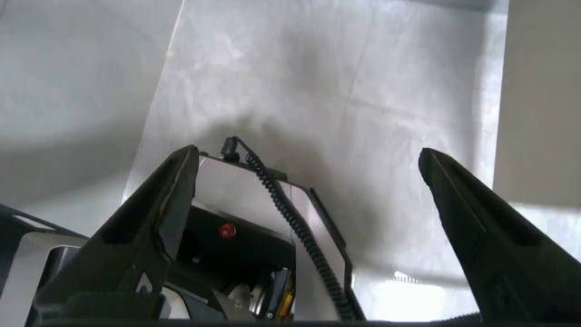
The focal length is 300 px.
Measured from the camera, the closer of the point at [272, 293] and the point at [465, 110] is the point at [272, 293].
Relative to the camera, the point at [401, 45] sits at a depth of 0.727 metres.
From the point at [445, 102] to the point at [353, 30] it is 0.291 metres.
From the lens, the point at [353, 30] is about 0.763 metres away.
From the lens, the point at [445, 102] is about 0.689 metres away.
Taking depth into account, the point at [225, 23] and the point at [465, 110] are 0.680 metres apart.
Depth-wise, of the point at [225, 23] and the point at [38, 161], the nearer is the point at [38, 161].
